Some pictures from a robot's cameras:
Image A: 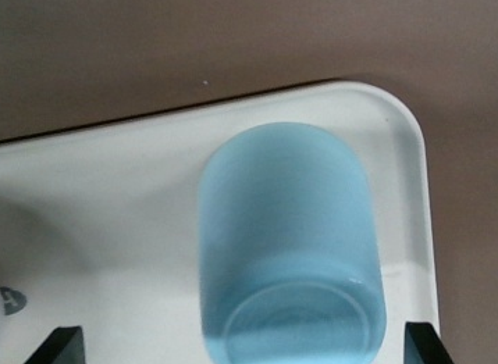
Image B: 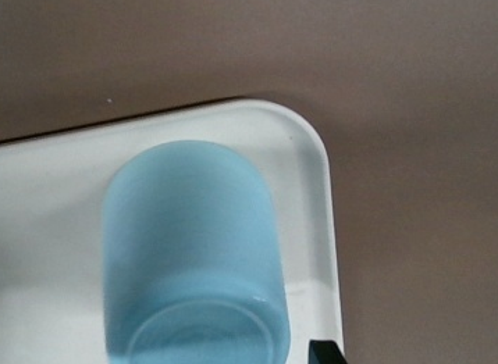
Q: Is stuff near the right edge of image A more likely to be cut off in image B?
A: No
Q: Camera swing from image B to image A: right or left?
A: Left
